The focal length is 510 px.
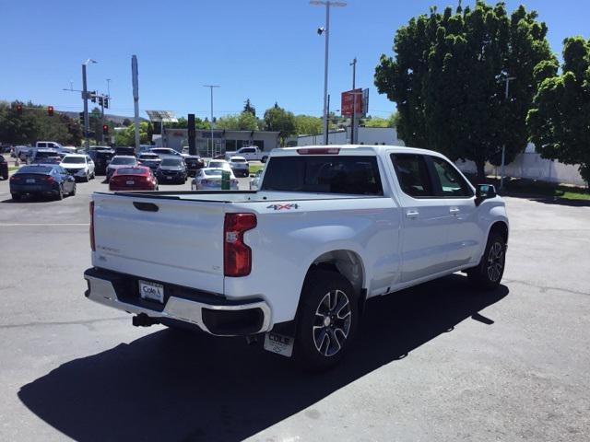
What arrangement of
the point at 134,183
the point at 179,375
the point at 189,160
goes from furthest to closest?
1. the point at 189,160
2. the point at 134,183
3. the point at 179,375

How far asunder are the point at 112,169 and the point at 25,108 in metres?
59.6

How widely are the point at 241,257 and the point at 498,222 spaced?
4.90 meters

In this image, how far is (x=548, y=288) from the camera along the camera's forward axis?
7641mm

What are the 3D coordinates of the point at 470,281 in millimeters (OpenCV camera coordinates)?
(2475, 851, 7234)

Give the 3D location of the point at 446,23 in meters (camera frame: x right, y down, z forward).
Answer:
(10.42, -13.58, 35.25)

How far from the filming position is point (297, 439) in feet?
11.2

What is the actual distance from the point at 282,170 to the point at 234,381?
264 cm

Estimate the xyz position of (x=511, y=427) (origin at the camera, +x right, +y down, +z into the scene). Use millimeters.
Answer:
(1525, 1460, 3621)

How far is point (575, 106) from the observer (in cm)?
2577

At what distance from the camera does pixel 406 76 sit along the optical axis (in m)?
37.8

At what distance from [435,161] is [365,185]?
131 centimetres

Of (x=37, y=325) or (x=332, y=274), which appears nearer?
(x=332, y=274)

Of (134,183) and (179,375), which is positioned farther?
(134,183)

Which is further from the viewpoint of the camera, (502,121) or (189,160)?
(189,160)

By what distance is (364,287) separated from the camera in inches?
190

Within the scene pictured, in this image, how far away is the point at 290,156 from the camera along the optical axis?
19.7ft

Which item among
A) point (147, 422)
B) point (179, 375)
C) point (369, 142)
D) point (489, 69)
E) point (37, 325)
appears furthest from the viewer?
point (369, 142)

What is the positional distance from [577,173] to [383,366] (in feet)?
100

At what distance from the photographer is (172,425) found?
3.58 meters

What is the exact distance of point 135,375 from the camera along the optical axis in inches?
174

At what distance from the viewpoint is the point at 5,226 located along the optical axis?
13.0 metres

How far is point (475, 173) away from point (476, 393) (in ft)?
128
